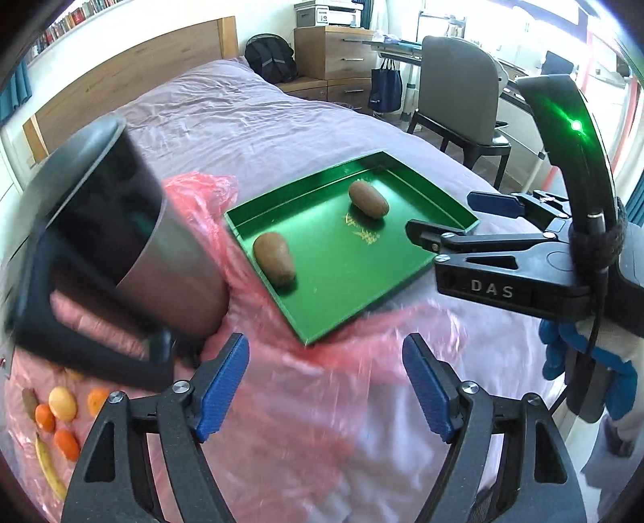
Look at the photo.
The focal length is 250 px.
From the viewpoint of this photo, the spot at [365, 76] is 1371 mm away.
The spot at [136, 377] and the spot at [190, 122] are 814 mm apart.
The distance from the camera to the spot at [231, 214] is 321 mm.
Measured from the camera, the farther of the spot at [365, 388] and the spot at [190, 122] is the spot at [190, 122].
Of the spot at [167, 268] and the spot at [136, 377], the lower depth value goes to the spot at [136, 377].
